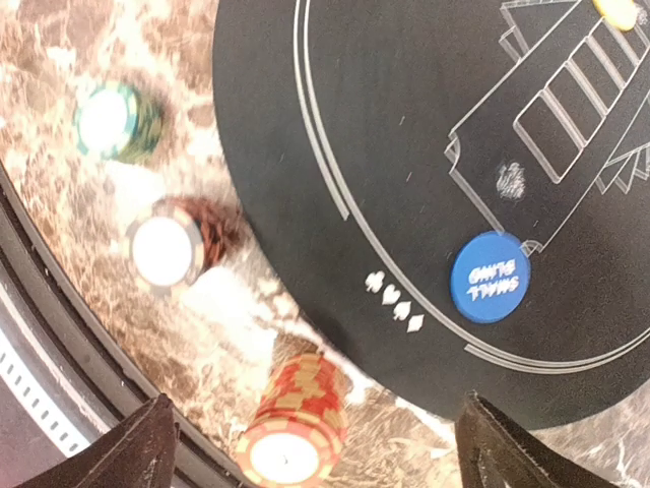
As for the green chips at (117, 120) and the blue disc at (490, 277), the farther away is the blue disc.
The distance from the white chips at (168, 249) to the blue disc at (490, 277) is 0.159 metres.
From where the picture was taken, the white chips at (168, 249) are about 0.137 metres away.
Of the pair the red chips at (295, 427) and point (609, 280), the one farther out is point (609, 280).
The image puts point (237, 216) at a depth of 0.173 metres.
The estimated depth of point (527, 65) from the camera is 0.161 metres.
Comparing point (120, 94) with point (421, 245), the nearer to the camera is point (120, 94).
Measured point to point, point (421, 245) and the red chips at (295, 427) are 0.106 metres apart.
